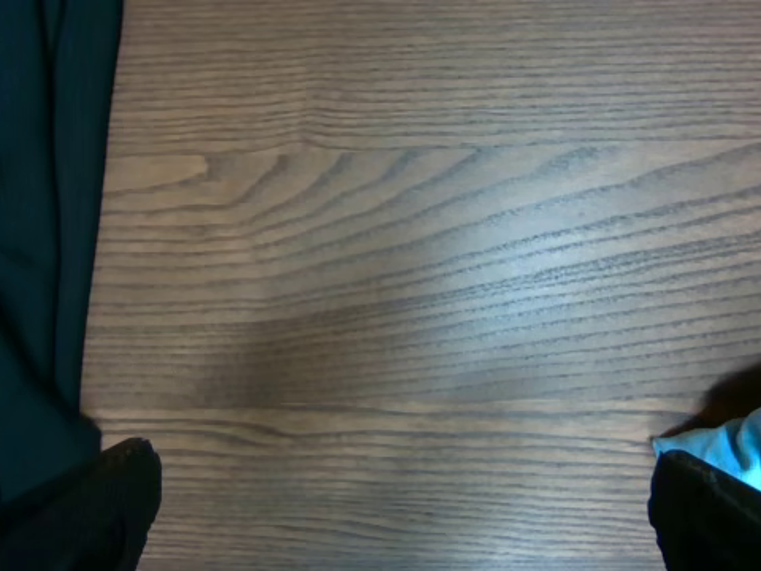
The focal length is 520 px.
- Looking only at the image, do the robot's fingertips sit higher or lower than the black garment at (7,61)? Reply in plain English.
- The robot's fingertips are lower in the image.
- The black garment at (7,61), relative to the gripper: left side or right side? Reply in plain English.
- That's left.
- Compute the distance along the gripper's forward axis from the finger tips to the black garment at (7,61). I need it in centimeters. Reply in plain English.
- Roughly 19.3 cm ahead of the tips.
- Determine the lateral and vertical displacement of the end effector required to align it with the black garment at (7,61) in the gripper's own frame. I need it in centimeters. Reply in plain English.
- It's 19.0 cm to the left and 6.2 cm up in the gripper's frame.
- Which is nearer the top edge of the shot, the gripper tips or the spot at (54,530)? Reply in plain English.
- The gripper tips are closer to the top edge than the spot at (54,530).
